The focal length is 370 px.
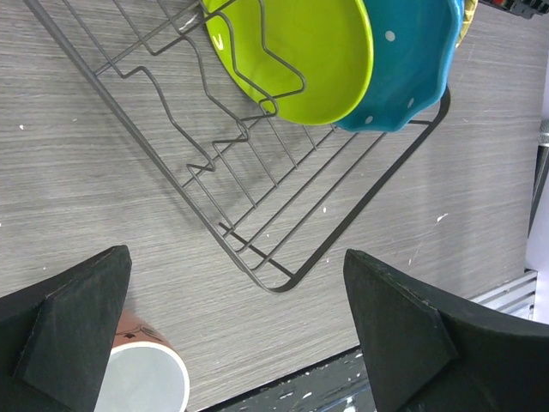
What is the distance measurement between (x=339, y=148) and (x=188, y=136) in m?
0.186

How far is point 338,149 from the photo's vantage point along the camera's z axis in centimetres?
43.2

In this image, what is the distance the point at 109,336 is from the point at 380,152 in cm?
41.4

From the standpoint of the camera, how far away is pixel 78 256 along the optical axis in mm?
285

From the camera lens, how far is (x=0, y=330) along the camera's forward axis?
65 mm

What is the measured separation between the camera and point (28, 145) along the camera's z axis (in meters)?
0.255

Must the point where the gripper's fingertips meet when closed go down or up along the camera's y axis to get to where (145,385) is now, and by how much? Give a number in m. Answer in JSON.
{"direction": "down", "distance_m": 0.108}

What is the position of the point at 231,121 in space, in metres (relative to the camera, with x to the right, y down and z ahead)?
(-0.042, -0.080, 0.348)

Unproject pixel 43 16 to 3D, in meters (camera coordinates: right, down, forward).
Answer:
(-0.164, -0.135, 0.247)

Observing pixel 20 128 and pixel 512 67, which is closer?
pixel 20 128

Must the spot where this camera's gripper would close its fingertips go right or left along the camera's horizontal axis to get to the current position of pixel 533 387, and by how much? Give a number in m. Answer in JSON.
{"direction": "right", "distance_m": 0.055}

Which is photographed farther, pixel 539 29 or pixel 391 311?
pixel 539 29

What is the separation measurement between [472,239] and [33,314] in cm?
66.9

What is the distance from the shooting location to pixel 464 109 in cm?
56.6

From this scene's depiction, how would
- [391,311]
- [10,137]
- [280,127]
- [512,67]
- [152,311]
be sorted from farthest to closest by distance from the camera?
[512,67] > [280,127] > [152,311] > [10,137] > [391,311]

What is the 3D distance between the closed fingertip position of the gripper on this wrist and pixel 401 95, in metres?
0.187

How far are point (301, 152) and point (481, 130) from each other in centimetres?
35.6

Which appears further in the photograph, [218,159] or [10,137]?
[218,159]

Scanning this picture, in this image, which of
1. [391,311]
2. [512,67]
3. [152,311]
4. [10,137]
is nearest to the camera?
[391,311]

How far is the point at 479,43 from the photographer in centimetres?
56.4

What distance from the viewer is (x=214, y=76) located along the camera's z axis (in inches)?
13.07

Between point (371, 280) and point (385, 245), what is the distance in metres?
0.403

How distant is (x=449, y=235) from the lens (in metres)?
0.590

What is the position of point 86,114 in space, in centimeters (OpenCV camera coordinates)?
(-14.6, -7.1, 27.5)

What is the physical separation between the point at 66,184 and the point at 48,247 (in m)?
0.051

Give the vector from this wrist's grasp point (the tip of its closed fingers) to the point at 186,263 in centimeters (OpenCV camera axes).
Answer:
(-6.6, 3.5, 19.3)

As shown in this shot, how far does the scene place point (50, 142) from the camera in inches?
10.35
